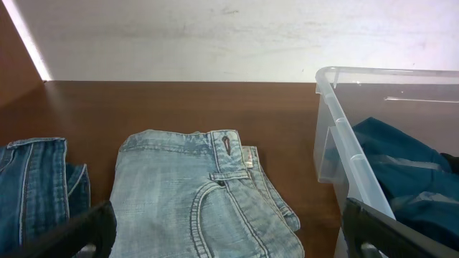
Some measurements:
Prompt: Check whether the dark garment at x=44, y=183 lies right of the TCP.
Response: No

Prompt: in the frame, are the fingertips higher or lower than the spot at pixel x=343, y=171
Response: Lower

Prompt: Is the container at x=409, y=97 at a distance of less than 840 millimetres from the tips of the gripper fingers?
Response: Yes

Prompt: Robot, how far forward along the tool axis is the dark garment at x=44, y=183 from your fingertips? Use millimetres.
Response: 137 millimetres

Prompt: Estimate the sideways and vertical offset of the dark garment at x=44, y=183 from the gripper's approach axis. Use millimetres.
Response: Left: 212 millimetres / down: 99 millimetres

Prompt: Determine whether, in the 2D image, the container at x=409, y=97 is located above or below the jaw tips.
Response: Above

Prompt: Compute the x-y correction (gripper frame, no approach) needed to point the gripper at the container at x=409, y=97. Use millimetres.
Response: Right: 247 millimetres / down: 28 millimetres

